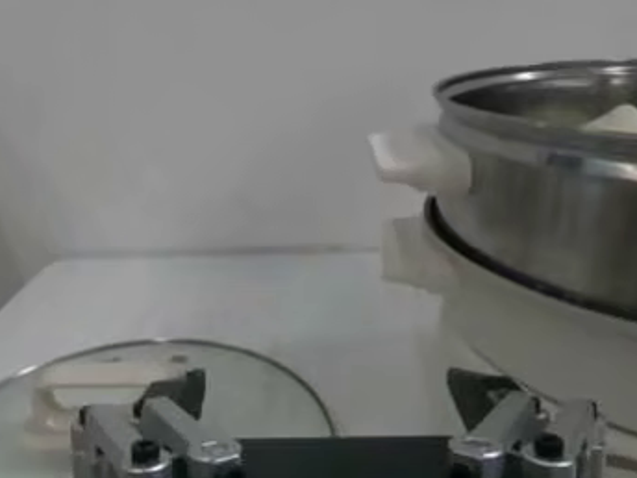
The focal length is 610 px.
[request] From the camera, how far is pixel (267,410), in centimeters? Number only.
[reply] 43.4
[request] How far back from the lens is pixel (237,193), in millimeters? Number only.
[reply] 685
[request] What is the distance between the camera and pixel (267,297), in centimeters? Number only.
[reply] 60.6
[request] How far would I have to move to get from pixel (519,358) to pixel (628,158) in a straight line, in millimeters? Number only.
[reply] 116
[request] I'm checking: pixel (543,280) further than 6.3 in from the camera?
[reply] Yes.
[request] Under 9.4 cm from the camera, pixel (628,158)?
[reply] No.
